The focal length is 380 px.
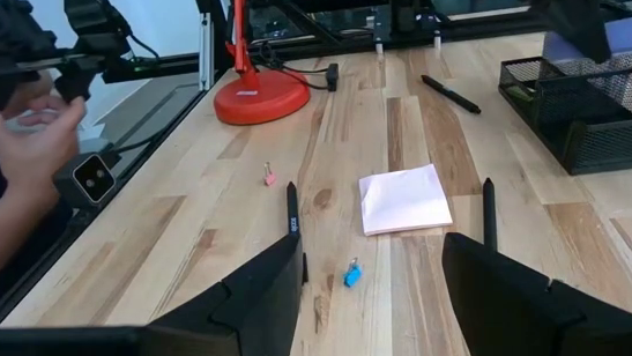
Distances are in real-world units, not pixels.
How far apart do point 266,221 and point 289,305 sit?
28.3 centimetres

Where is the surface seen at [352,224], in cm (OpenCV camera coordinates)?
(3.4, 4.3, 33.9)

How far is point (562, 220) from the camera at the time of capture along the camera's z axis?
29.5 cm

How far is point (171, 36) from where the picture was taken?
315.0 centimetres

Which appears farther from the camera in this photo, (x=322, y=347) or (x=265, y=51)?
(x=265, y=51)

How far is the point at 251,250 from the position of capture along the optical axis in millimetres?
338

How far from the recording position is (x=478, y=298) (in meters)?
0.081

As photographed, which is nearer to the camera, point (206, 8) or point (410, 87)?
point (410, 87)

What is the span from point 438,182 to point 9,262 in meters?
0.435

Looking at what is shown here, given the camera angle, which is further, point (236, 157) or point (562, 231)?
point (236, 157)

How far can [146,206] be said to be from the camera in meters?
0.426

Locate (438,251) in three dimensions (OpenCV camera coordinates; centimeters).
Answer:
(10.0, 6.0, 29.5)

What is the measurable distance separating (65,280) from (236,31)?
383mm

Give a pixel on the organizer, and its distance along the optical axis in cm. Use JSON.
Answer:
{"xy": [602, 113], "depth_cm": 40.2}

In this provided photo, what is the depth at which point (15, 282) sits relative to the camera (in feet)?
1.217

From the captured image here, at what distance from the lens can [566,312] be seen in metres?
0.059

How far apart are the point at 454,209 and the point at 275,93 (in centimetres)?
32.9

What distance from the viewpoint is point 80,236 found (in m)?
0.403
